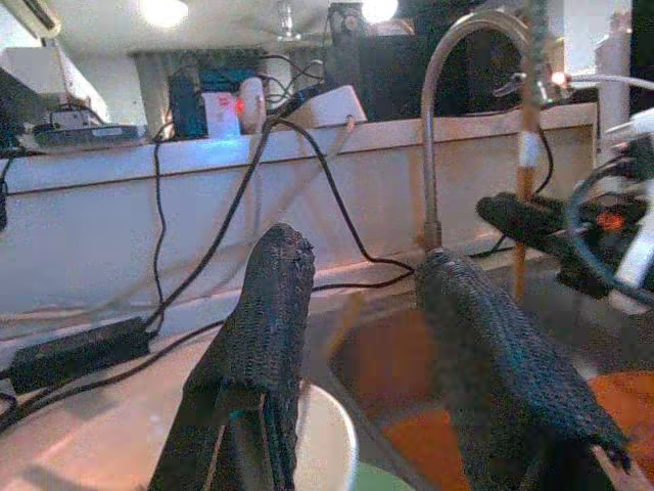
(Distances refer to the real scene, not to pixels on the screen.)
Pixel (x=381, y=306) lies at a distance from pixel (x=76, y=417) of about 362 mm.
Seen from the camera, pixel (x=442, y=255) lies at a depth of 96 mm.
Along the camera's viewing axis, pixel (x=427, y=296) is 94 mm out.
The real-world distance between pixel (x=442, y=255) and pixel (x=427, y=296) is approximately 10 mm.
